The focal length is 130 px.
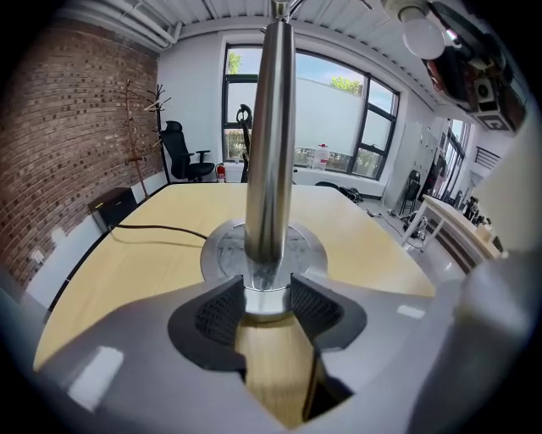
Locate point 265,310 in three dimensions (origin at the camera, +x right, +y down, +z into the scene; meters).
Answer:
(-0.002, 0.084, 0.095)

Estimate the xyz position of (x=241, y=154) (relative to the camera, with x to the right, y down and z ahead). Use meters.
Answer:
(-0.482, -1.113, 2.250)

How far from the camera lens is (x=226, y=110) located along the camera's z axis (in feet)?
5.870

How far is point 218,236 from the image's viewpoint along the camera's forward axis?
15.6cm

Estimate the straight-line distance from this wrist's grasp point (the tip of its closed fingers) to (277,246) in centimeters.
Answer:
2.4

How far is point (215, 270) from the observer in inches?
4.93

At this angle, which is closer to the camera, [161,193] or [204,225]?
[204,225]

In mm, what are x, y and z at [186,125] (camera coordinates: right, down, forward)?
(-1292, -1411, 1602)

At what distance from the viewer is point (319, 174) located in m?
2.183

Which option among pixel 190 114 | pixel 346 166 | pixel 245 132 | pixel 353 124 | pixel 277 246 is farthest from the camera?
pixel 346 166

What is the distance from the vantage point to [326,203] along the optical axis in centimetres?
33.4

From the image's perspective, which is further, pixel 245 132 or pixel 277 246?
pixel 245 132

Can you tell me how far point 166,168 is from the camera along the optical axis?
1688 millimetres

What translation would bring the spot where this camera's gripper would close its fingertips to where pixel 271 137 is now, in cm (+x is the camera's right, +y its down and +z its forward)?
(-0.5, -10.6, -2.9)

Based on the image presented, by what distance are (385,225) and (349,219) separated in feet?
7.311

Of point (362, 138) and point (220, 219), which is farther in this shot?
point (362, 138)

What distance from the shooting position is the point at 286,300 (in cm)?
11.1

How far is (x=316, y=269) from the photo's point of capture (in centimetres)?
11.4

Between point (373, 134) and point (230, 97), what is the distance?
289.3cm

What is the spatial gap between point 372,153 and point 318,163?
1455 mm

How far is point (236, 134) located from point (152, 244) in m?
2.426

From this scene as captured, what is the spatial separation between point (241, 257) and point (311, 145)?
100.55 inches

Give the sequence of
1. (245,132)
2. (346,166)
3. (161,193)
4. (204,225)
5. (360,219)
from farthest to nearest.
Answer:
(346,166) > (245,132) > (161,193) > (360,219) > (204,225)

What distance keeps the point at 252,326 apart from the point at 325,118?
2772 millimetres

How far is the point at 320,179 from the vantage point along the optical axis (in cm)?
223.7

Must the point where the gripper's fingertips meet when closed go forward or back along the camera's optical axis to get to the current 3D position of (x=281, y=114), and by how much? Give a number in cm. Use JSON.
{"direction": "back", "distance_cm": 2.6}

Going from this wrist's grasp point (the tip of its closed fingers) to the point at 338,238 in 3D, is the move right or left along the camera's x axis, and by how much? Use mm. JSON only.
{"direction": "right", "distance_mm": 120}
